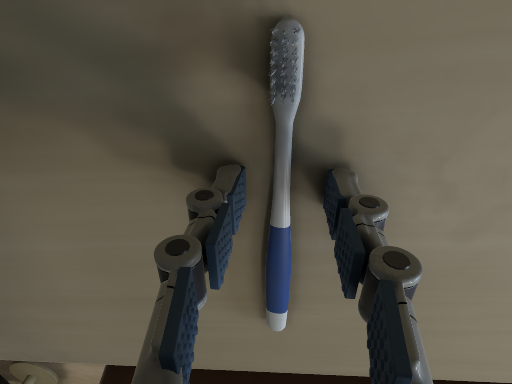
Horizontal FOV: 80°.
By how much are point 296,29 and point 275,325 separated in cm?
17.6

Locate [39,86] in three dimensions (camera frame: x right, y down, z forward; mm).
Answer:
(-99, -48, 139)

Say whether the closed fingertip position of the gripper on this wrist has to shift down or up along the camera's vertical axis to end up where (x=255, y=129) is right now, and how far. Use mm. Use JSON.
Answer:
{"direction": "up", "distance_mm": 35}

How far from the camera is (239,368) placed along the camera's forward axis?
25.9cm

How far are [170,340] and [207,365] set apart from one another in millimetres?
223

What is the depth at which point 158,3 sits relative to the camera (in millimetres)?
116

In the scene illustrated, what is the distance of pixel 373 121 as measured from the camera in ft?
0.437

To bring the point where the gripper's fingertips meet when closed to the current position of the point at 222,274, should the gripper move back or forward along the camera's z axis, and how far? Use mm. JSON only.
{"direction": "back", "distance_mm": 29}

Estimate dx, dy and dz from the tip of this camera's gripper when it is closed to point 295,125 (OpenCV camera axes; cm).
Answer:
(0.5, -3.6, -0.2)

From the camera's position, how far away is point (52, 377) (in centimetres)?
217.9

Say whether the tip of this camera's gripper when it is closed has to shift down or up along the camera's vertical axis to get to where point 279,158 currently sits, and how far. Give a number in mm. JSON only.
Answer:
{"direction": "up", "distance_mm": 22}

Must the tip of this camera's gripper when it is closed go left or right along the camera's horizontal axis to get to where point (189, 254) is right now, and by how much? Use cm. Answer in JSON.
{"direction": "left", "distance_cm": 3.3}

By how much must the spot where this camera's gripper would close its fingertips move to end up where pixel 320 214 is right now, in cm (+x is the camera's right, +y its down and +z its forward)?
(2.2, 0.6, 2.4)

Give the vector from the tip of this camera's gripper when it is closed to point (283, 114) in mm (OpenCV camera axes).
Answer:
(-1, -39, -9)

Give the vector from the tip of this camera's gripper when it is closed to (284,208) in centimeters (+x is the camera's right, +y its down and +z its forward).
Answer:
(0.1, 0.2, 1.4)

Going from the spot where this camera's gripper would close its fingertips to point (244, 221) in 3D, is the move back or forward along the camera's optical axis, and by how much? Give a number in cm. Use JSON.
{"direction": "forward", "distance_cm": 3.1}

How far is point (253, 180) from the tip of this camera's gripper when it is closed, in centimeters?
2.5

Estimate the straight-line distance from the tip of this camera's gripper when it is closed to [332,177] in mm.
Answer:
26

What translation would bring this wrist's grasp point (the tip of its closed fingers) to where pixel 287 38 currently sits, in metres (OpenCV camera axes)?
(-0.001, -0.063, -0.028)
